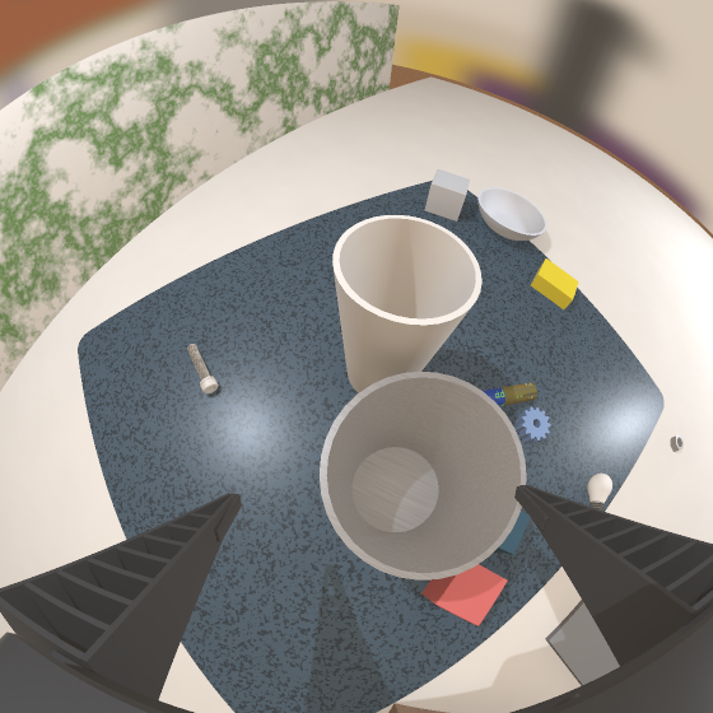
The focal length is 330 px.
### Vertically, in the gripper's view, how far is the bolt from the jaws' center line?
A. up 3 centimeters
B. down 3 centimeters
A

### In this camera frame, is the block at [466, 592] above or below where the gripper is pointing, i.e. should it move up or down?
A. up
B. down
B

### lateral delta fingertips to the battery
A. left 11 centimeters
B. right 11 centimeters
B

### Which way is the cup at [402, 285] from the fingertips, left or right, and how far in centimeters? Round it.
Right 2 centimeters.

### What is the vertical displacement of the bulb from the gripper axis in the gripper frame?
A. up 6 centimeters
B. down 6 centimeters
B

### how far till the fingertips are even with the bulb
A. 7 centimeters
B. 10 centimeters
A

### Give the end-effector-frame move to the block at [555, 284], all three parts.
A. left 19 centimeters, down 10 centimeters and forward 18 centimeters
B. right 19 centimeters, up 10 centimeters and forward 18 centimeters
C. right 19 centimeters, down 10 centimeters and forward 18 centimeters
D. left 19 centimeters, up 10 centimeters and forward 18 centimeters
B

